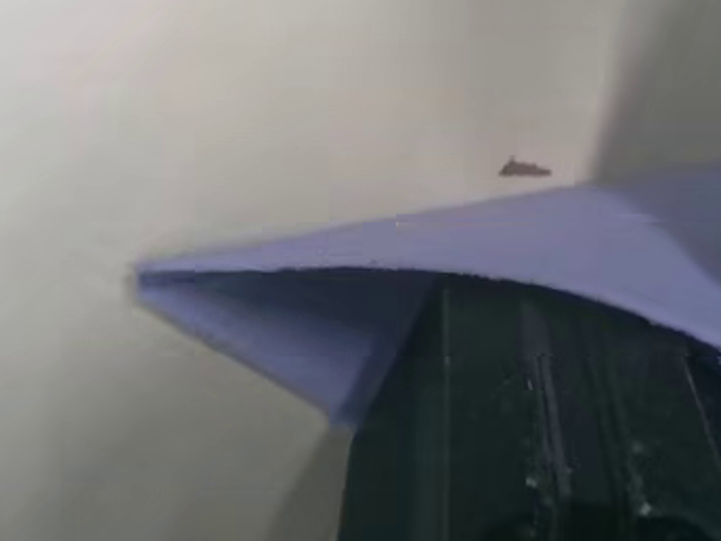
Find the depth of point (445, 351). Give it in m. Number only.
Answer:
0.067
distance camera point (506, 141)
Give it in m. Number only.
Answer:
0.108
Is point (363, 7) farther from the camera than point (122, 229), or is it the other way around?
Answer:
point (363, 7)
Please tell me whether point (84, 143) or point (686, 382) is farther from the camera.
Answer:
point (84, 143)
